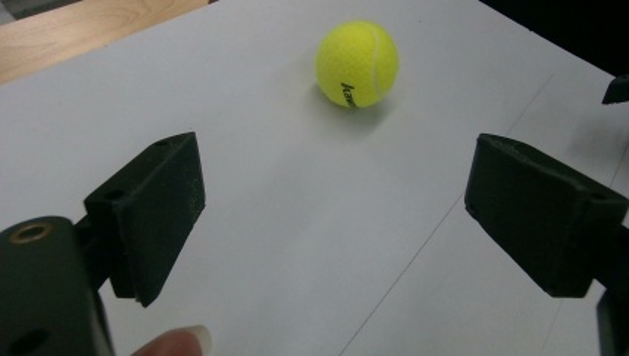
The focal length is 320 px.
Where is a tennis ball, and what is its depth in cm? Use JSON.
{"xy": [356, 55], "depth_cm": 22.9}
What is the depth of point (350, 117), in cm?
27.3
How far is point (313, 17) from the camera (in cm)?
34.0
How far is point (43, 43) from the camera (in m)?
0.294
